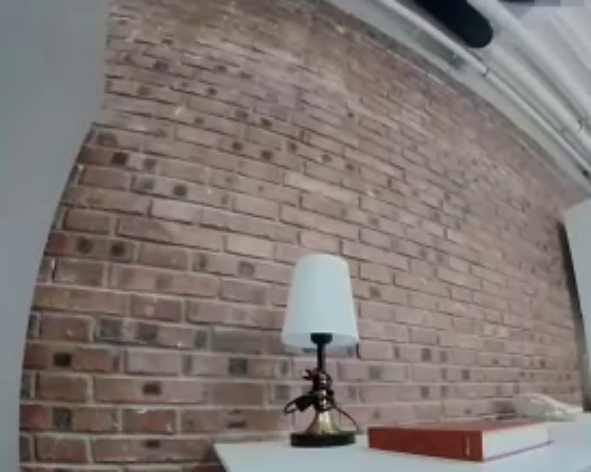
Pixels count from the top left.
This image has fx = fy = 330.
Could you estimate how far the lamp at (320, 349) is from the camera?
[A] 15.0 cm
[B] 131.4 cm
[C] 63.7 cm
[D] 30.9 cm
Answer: C
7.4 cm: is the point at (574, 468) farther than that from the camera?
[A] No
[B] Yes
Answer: B
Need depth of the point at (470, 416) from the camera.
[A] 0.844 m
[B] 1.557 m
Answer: A
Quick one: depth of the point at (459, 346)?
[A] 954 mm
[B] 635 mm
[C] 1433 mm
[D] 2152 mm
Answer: A
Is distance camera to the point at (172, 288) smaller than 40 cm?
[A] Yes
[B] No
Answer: B
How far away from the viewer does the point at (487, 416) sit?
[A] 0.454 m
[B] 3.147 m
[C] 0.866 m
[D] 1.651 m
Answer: C
